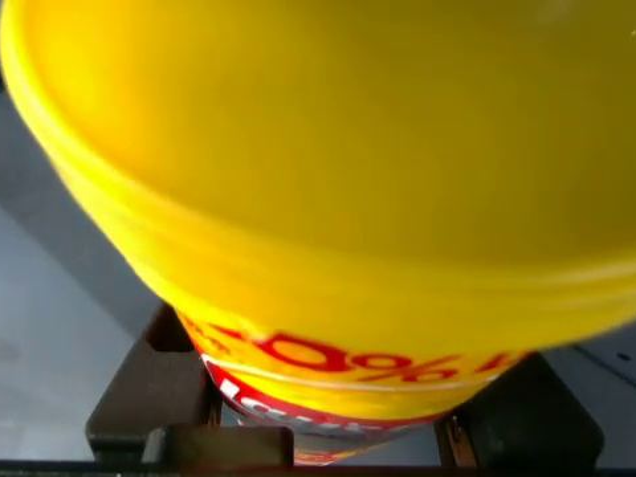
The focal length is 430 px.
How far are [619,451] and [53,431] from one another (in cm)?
28.1

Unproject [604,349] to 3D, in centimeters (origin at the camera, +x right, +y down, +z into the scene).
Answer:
(15.2, 5.9, 24.4)

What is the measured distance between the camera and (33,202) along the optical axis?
281 millimetres

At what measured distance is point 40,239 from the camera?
0.265 meters

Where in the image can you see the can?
(363, 199)

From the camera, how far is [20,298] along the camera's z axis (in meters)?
0.242

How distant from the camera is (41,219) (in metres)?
0.273

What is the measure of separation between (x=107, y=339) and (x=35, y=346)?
0.041m

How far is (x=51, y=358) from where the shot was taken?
0.739 ft

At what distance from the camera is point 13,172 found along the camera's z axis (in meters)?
0.293

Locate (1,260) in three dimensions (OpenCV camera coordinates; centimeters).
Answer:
(-19.9, 1.4, 25.5)

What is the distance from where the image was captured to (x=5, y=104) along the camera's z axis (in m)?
0.330

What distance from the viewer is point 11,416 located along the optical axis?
8.18 inches
